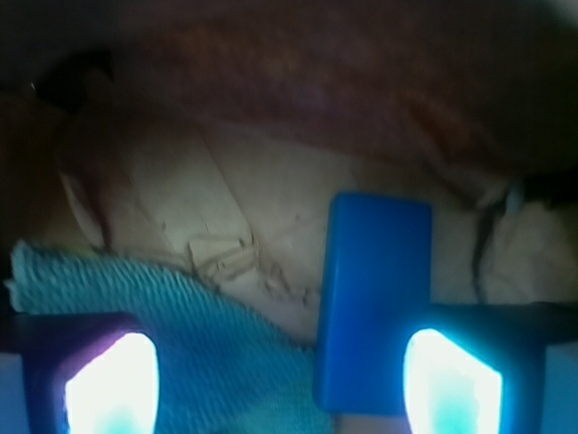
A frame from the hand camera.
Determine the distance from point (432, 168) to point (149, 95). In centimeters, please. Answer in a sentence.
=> Measured point to point, point (432, 168) and point (149, 95) are 11 cm apart.
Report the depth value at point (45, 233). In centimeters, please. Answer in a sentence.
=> The range from the camera to point (45, 233) is 11 cm.
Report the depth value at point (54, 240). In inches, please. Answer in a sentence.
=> Looking through the camera, point (54, 240) is about 4 in away.
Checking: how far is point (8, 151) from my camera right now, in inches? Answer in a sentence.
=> Seen from the camera, point (8, 151) lies at a depth of 4 in.
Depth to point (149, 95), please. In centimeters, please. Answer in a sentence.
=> Point (149, 95) is at a depth of 12 cm.
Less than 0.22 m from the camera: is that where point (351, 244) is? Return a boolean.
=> true
